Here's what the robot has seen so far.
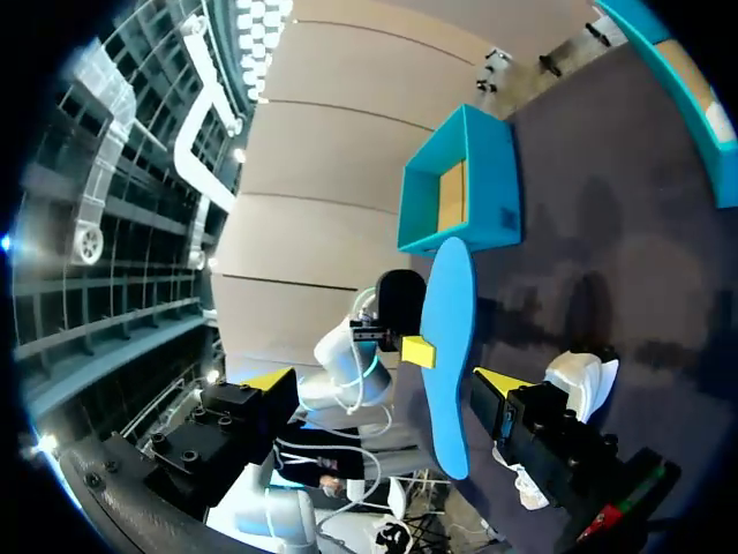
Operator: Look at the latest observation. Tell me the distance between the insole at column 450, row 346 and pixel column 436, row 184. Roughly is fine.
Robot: 0.7 meters
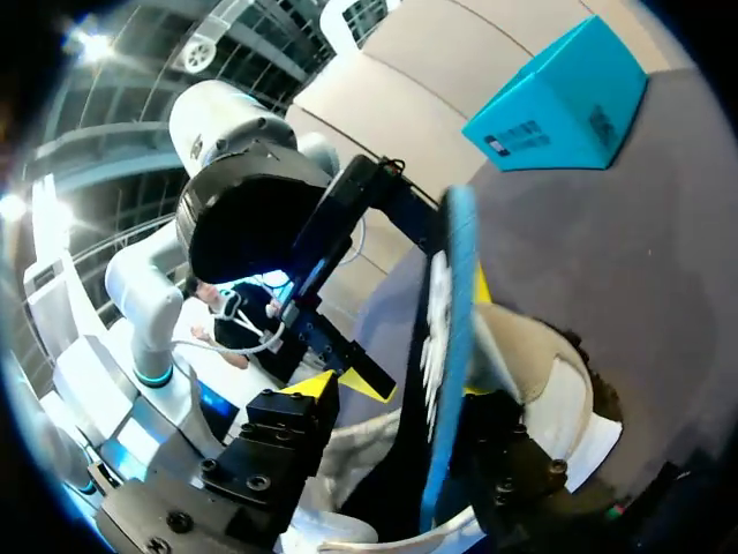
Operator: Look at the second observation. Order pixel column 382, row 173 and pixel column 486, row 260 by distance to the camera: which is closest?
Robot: pixel column 382, row 173
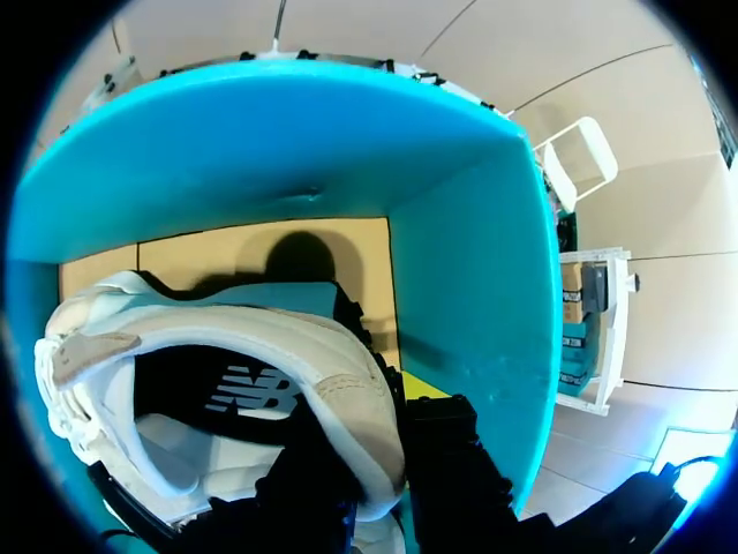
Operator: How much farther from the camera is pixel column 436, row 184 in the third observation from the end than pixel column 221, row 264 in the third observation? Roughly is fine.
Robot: 0.6 meters
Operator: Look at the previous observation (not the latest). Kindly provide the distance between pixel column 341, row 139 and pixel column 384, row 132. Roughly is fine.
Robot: 0.3 meters
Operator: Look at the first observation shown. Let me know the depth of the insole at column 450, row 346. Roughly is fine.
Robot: 0.2 meters
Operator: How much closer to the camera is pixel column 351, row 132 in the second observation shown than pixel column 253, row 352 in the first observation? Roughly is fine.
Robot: 0.4 meters
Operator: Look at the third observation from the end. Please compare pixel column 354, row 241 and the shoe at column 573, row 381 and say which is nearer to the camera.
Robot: the shoe at column 573, row 381
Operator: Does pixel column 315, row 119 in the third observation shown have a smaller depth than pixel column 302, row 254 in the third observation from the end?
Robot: yes
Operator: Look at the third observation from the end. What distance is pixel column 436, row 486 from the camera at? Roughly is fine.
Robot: 1.6 meters
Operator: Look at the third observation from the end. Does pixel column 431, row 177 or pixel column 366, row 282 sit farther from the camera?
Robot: pixel column 366, row 282
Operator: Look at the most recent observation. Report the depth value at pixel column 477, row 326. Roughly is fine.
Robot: 0.1 meters
